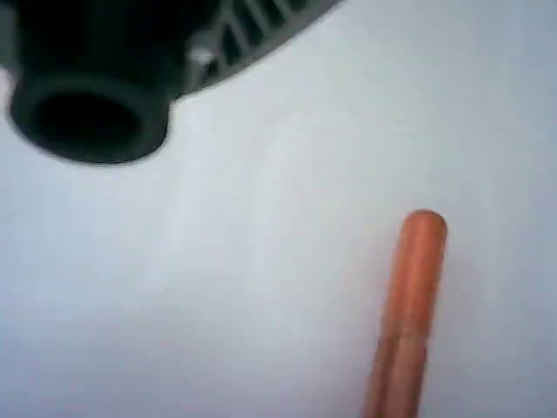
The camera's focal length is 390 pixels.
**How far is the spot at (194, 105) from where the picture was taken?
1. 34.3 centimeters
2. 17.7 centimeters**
2

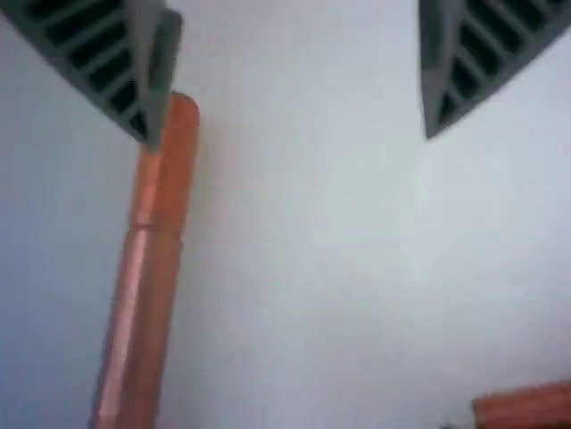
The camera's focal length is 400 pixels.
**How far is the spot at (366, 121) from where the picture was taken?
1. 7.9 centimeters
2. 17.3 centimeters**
2

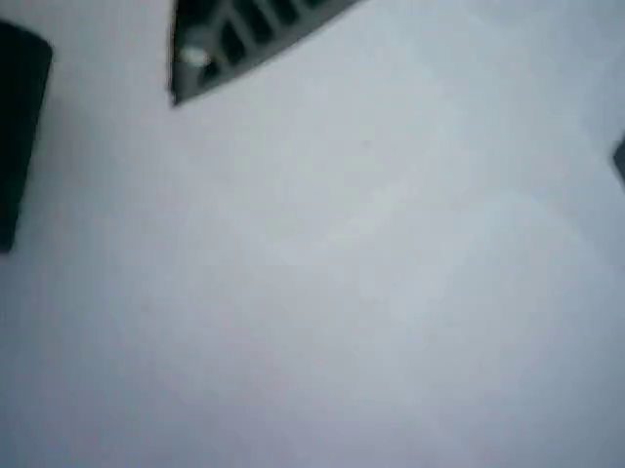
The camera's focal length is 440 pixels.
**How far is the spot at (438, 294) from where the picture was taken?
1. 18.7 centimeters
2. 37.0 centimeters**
1

